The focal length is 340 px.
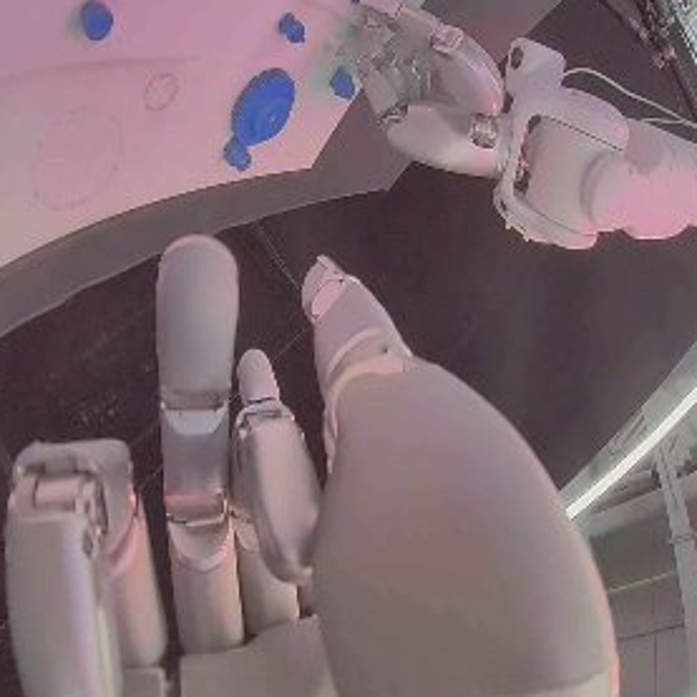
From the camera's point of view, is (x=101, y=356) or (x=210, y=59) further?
(x=101, y=356)

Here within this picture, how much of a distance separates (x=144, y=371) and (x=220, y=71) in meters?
0.67

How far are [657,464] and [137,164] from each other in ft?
10.98

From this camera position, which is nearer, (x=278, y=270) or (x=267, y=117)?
(x=267, y=117)

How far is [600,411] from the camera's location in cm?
101.3

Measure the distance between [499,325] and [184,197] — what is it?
94.7 cm

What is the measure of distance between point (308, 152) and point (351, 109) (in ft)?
0.23

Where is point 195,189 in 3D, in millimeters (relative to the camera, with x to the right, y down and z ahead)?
(-146, -125, 300)

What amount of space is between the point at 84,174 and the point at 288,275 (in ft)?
2.75

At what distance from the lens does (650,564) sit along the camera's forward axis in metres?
1.81

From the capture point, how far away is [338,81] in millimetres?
313

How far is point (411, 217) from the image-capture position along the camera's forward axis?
3.095 ft

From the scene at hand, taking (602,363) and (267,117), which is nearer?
(267,117)

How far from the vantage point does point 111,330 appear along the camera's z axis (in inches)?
27.47

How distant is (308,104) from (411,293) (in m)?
0.72

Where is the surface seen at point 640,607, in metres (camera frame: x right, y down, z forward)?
(2.380, 1.576, 1.764)

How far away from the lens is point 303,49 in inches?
9.99

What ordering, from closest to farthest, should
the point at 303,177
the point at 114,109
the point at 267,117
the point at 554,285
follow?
the point at 114,109
the point at 267,117
the point at 303,177
the point at 554,285

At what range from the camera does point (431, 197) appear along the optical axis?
3.025ft

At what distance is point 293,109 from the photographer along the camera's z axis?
316 millimetres

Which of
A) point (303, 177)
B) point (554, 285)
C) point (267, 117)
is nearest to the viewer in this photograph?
point (267, 117)

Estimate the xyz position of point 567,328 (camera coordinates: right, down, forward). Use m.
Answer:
(0.707, -0.073, 0.971)

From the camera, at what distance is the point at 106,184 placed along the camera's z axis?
20.4 cm
